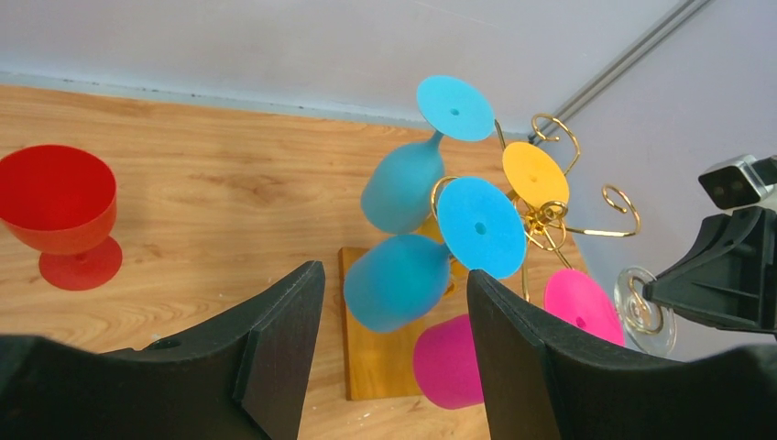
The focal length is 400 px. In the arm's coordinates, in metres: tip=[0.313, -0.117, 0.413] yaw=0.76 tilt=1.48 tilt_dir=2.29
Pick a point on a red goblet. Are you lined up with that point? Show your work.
Red goblet: at (58, 182)
Spot straight below the gripper: (244, 413)
Error right in the image ≈ -0.220 m
Error up in the image ≈ 0.157 m
Image right, in the arm's axes = (cos(yaw), sin(yaw)) = (cos(0.76), sin(0.76)) = (0.725, 0.689)
Image up, in the arm's axes = (-sin(yaw), cos(yaw)) = (-0.689, 0.725)
Move = error right × image right + error up × image up = -0.220 × (0.725, 0.689) + 0.157 × (-0.689, 0.725) = (-0.268, -0.038) m
Goal = tip + move = (0.313, -0.117) + (-0.268, -0.038) = (0.045, -0.155) m
Distance to move = √((-0.268)² + (-0.038)²) = 0.271 m
Lined up (within 0.02 m)? 0.271 ≥ 0.02, so no
